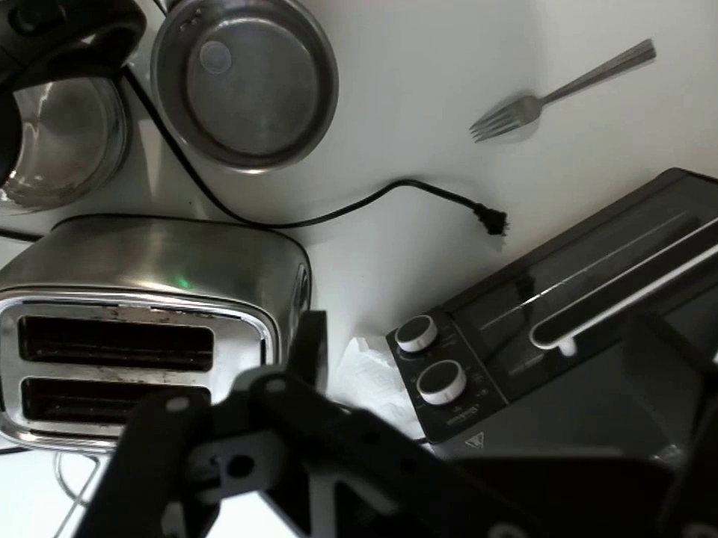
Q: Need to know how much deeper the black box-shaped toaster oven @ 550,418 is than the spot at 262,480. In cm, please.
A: 32.1
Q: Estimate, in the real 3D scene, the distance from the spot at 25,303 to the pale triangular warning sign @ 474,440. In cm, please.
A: 35.1
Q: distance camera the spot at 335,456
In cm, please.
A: 8.8
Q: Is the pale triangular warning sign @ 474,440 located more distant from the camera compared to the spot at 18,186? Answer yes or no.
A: No
